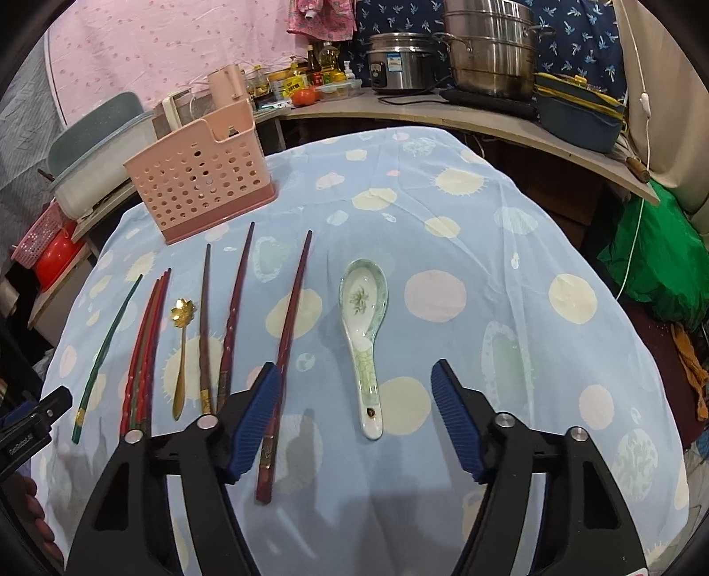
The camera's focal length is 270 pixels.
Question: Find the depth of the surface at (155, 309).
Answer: about 232 mm

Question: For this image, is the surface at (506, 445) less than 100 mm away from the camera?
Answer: yes

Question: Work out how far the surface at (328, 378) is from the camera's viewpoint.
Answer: about 164 mm

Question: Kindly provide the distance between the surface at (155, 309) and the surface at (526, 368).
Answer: about 329 mm

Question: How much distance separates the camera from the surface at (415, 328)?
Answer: about 178 mm

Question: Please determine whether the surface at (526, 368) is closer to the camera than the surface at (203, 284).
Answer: yes

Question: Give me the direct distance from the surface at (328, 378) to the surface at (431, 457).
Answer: about 78 mm

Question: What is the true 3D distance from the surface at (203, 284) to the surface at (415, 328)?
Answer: about 205 mm

